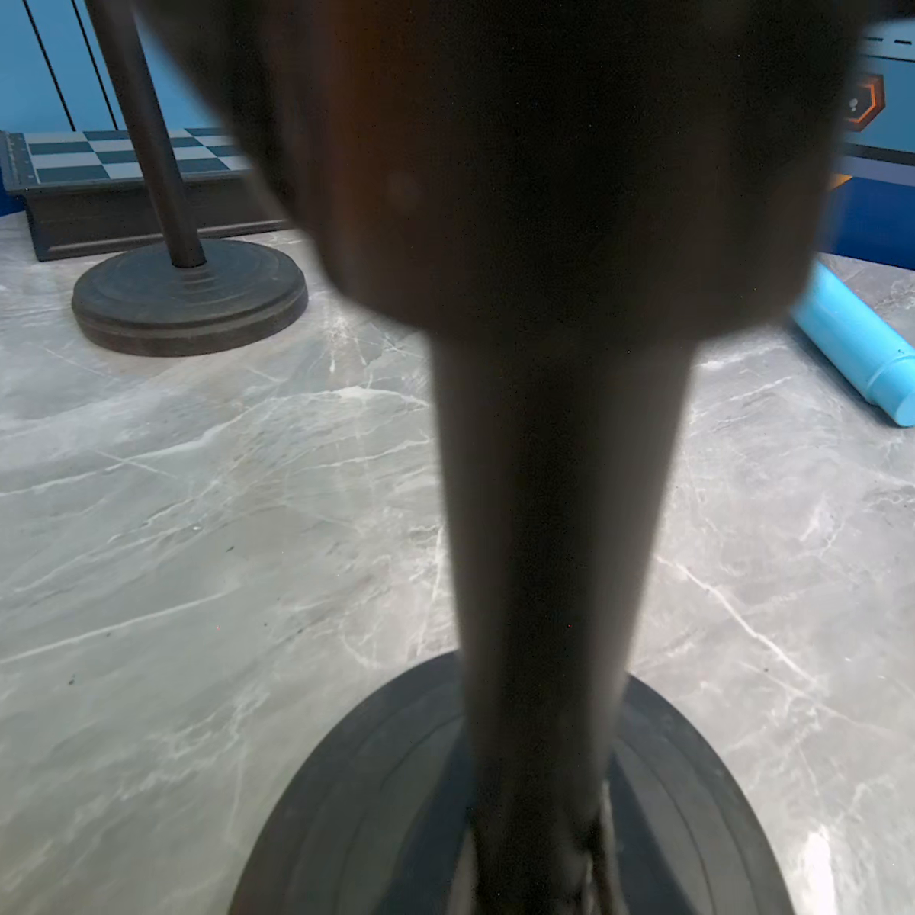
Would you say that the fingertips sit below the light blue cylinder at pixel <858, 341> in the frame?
Yes.
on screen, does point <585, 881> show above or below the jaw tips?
In the photo, point <585, 881> is below the jaw tips.
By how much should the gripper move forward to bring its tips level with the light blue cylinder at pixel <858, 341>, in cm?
Around 21.8 centimetres forward.
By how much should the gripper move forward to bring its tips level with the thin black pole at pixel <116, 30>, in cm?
Around 21.2 centimetres forward.
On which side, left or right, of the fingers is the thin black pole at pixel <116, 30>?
Hmm, left.
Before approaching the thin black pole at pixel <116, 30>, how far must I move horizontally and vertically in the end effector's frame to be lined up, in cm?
Move the gripper 18.1 centimetres left and 14.0 centimetres up.
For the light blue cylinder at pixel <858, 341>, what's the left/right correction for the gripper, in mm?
Should be 180 millimetres right.
